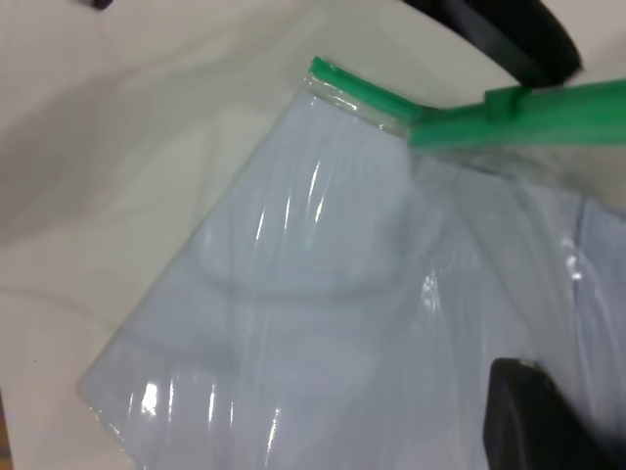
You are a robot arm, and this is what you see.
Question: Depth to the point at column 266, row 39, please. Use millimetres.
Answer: 382 millimetres

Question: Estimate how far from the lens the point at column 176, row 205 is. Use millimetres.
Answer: 370 millimetres

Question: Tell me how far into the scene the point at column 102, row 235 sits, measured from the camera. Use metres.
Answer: 0.391 metres

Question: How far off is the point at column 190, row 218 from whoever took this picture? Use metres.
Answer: 0.361 metres

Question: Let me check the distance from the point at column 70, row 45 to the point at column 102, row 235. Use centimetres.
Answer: 18.4 centimetres

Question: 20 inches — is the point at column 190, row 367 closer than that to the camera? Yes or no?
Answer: Yes

